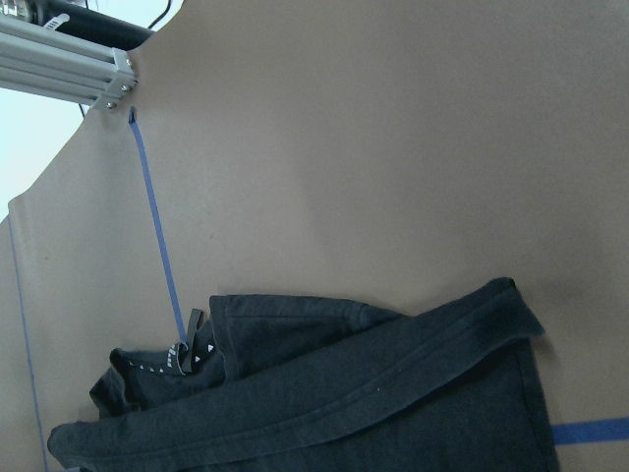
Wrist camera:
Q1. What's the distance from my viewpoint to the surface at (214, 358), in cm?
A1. 38.5 cm

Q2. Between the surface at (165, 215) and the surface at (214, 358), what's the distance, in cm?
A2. 14.6 cm

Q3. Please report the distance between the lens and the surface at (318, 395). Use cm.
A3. 30.3 cm

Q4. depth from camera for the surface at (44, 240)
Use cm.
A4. 62.6 cm

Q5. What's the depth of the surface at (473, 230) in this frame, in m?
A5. 0.250 m

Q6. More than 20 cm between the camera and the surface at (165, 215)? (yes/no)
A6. Yes

